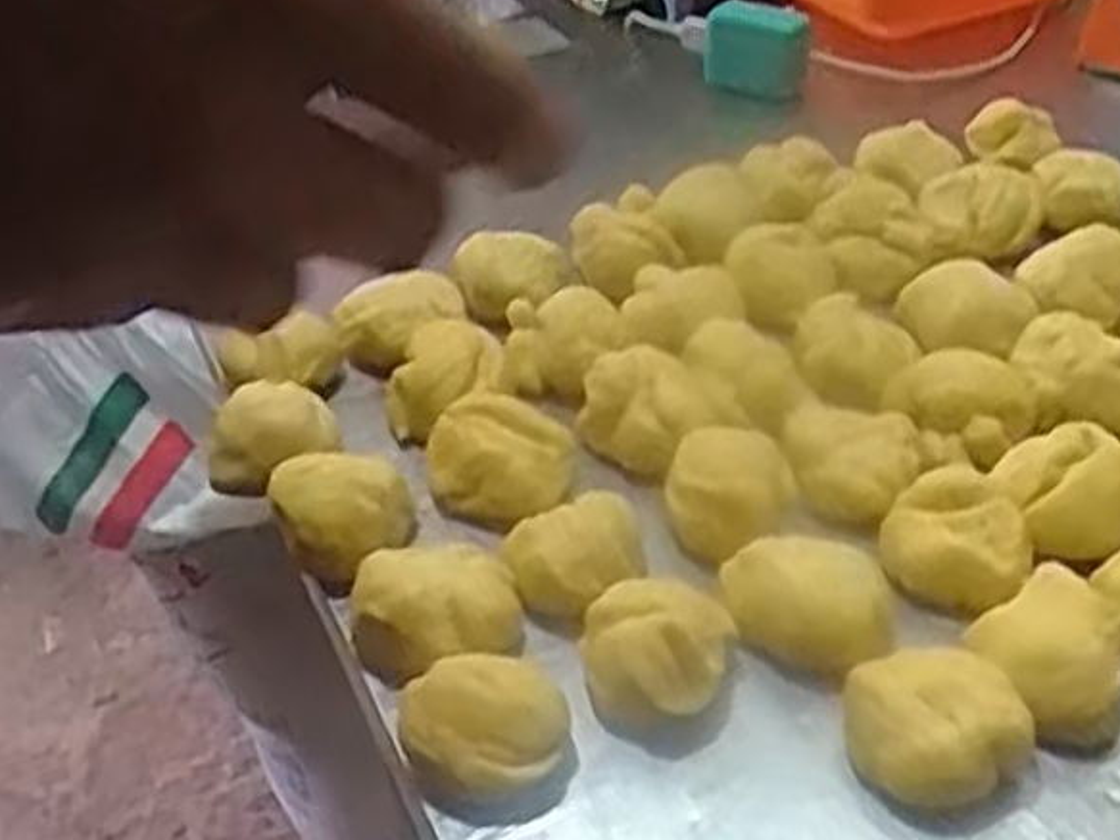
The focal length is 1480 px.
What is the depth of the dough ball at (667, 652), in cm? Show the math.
Edges: (579, 642), (736, 642)
Real span ≈ 4.4 cm
Apparent span = 736 − 579 = 157 px
Depth = focal length × real span / apparent span = 1480 × 4.4 / 157 = 41.5 cm
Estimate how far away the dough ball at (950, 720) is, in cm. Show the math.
Edges: (843, 730), (1035, 730)
Real span ≈ 5.1 cm
Apparent span = 1035 − 843 = 192 px
Depth = focal length × real span / apparent span = 1480 × 5.1 / 192 = 39.3 cm
